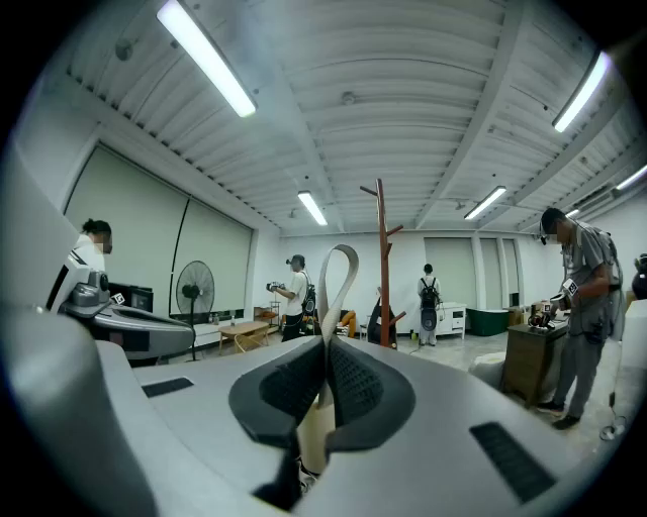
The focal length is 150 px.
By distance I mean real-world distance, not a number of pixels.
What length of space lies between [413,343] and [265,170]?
17.414ft

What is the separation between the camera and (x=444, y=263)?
427.3 cm

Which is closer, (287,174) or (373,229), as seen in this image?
(287,174)

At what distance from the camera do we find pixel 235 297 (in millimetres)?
3880

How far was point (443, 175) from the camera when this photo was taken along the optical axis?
2349 millimetres

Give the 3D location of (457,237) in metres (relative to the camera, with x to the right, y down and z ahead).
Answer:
(4.502, -0.841, 4.296)

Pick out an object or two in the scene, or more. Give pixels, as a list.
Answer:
- coat rack [384,264]

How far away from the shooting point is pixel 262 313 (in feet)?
14.342

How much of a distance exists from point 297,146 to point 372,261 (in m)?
3.757

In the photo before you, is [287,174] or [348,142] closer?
[348,142]

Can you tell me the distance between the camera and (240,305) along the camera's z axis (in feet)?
13.231

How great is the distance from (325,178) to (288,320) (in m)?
2.627

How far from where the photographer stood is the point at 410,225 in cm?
447.7

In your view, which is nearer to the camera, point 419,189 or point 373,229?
point 419,189

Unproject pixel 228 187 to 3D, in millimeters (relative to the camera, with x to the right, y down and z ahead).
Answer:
(-2265, -1757, 3043)

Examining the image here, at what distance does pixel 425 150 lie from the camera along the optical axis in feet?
6.336

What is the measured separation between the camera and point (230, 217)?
3.732m

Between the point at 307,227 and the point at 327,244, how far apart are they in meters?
0.926
